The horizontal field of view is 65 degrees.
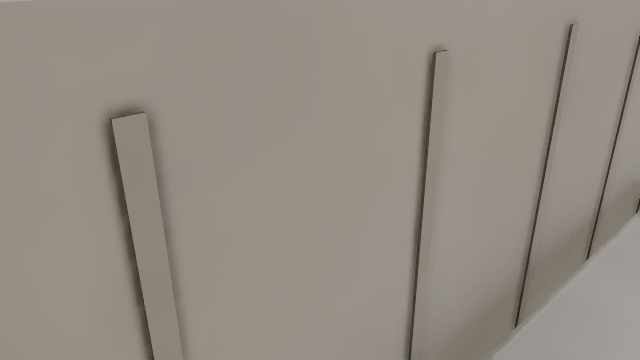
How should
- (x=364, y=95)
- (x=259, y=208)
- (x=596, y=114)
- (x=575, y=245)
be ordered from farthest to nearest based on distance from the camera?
(x=575, y=245), (x=596, y=114), (x=364, y=95), (x=259, y=208)

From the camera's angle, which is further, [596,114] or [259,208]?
[596,114]

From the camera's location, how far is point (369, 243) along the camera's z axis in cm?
39.3

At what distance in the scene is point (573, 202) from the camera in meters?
0.709

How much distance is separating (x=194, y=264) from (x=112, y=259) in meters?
0.048

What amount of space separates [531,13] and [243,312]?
371 millimetres

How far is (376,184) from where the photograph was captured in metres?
0.377

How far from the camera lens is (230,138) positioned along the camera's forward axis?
0.896 ft

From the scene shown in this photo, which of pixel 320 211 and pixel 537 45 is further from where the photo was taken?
pixel 537 45

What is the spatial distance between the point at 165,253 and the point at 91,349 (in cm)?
5.9

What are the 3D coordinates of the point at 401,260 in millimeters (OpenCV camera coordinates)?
(70, 69, 433)

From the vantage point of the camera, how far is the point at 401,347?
0.479 meters

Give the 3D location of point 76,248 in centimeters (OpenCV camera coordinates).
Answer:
(-11.2, 3.2, 23.2)

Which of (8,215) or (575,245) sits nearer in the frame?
(8,215)

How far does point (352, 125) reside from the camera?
339 mm

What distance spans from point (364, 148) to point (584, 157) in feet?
1.532

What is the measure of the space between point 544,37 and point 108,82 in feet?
1.415

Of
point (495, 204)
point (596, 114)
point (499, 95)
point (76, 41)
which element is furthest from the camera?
point (596, 114)

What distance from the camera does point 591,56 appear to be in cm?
59.8

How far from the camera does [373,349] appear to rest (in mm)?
444

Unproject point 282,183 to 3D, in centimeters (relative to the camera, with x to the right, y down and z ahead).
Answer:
(-2.3, 0.2, 31.0)

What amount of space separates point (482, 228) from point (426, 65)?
0.222 metres

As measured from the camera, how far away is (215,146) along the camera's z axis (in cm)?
26.8
